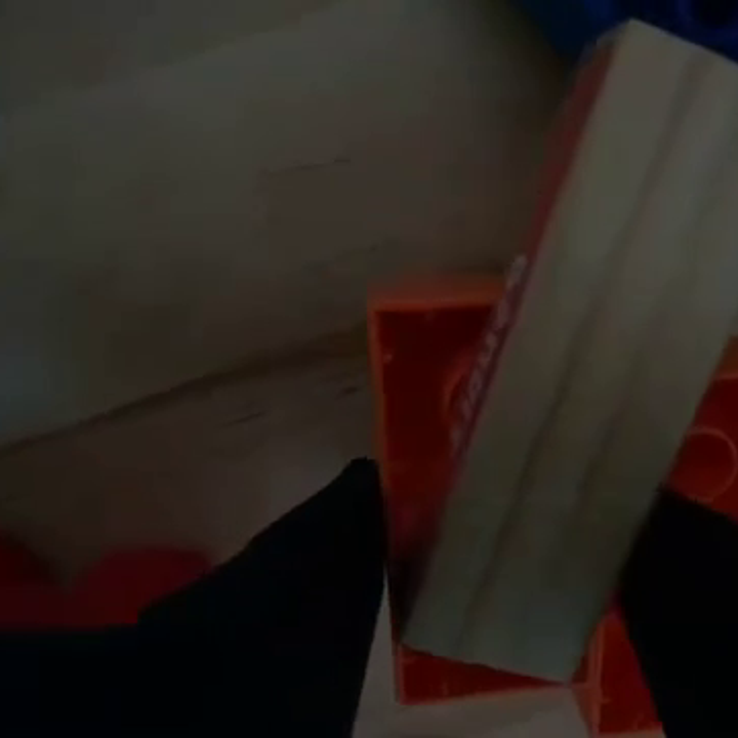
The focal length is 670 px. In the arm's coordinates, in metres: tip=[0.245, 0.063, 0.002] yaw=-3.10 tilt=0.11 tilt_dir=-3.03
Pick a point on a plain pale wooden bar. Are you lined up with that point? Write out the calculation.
Plain pale wooden bar: pixel (618, 351)
Going straight down, the gripper lands at: (501, 486)
Error right in the image ≈ 0.007 m
Error up in the image ≈ 0.032 m
Image right, in the arm's axes = (cos(yaw), sin(yaw)) = (cos(-3.10), sin(-3.10)) = (-0.999, -0.042)
Image up, in the arm's axes = (-sin(yaw), cos(yaw)) = (0.042, -0.999)
Move = error right * image right + error up * image up = 0.007 * (-0.999, -0.042) + 0.032 * (0.042, -0.999) = (-0.006, -0.032) m
Goal = tip + move = (0.245, 0.063) + (-0.006, -0.032) = (0.239, 0.031) m
Distance to move = sqrt((-0.006)^2 + (-0.032)^2) = 0.033 m
Lined up (within 0.02 m)? 0.033 >= 0.02, so no
